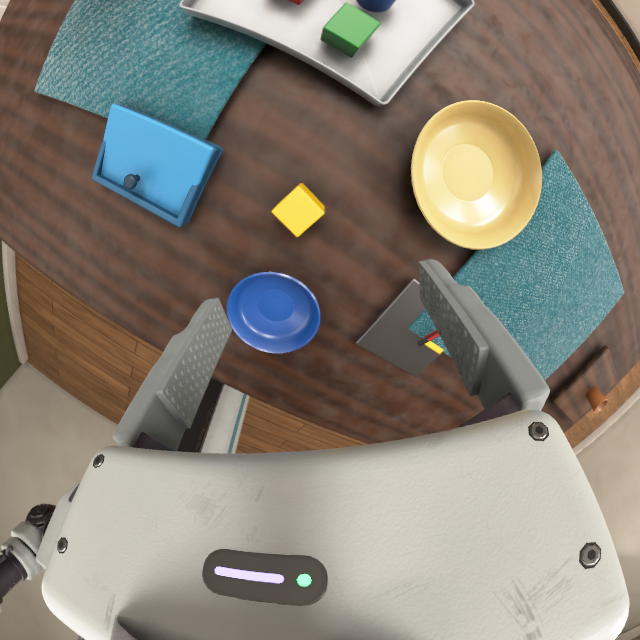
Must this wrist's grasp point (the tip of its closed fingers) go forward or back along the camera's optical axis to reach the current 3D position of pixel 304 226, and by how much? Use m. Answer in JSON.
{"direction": "forward", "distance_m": 0.162}

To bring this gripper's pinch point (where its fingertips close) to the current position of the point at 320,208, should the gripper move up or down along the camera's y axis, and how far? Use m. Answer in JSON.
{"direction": "up", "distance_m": 0.111}

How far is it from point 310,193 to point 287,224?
48 millimetres

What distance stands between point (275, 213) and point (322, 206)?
5.8 centimetres

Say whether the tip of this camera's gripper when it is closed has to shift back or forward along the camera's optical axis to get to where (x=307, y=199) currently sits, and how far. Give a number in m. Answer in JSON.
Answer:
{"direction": "forward", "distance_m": 0.145}

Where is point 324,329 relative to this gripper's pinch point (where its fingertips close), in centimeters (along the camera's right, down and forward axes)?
(0.8, 2.6, 29.0)

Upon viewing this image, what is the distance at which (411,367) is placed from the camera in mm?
458

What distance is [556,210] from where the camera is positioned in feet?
0.97

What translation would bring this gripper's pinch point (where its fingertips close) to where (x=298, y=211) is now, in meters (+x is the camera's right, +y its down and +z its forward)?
(-0.023, -0.108, 0.153)

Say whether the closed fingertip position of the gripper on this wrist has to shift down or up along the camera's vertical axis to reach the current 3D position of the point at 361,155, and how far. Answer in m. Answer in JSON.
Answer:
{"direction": "up", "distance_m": 0.184}

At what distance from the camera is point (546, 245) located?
0.33 metres

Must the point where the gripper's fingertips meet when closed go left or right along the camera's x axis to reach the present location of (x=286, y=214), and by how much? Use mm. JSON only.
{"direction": "left", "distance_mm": 36}

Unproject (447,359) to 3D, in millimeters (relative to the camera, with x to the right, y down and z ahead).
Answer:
(225, 70, 466)

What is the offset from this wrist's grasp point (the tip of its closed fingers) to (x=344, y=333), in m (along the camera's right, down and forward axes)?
(0.039, 0.032, 0.294)

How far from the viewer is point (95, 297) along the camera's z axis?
0.41 metres

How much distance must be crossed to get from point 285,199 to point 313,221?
0.04m

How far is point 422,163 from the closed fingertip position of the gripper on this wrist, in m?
0.25

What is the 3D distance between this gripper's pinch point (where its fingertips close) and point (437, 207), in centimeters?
25.6

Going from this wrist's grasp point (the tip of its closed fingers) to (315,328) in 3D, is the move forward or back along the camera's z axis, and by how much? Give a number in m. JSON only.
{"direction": "forward", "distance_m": 0.247}

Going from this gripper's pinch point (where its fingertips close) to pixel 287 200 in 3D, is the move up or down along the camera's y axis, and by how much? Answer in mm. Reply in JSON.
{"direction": "up", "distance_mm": 119}
